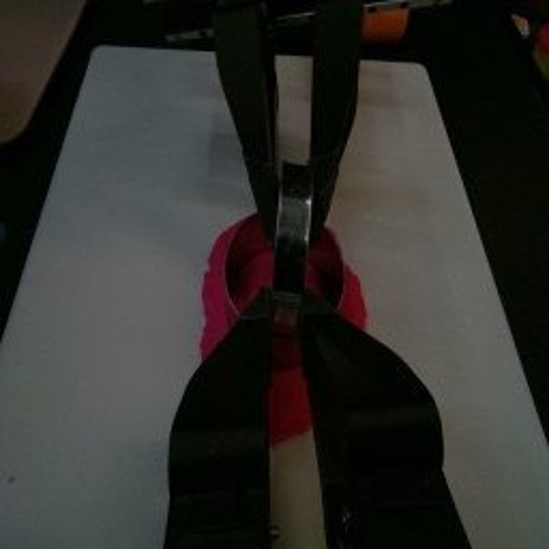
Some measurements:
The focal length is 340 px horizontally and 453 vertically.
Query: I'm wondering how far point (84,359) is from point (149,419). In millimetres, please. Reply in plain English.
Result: roughly 36 mm
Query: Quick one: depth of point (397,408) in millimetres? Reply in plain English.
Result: About 76 mm from the camera.
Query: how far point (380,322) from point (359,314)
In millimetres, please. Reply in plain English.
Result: About 15 mm, straight-line.
